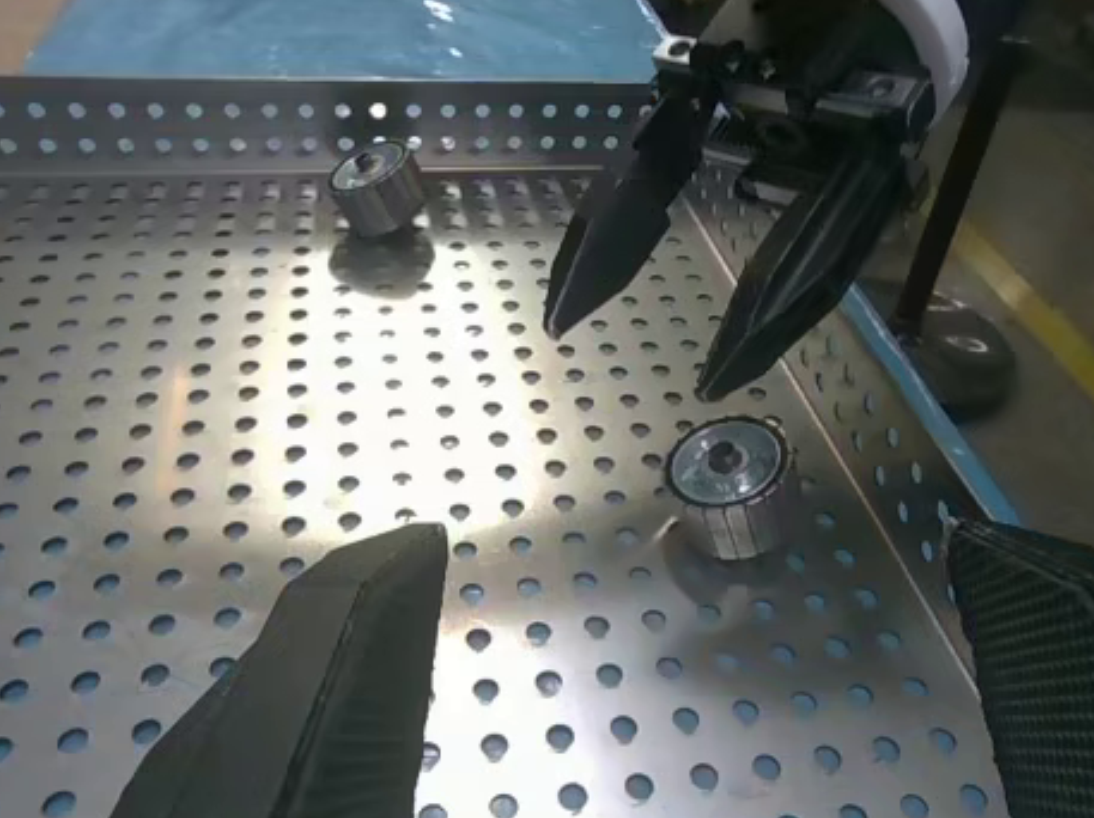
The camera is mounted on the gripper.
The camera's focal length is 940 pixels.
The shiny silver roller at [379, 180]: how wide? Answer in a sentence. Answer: The real-world width of the shiny silver roller at [379, 180] is close to 33 mm.
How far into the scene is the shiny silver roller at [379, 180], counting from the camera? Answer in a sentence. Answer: The z-distance from the camera to the shiny silver roller at [379, 180] is 355 mm.
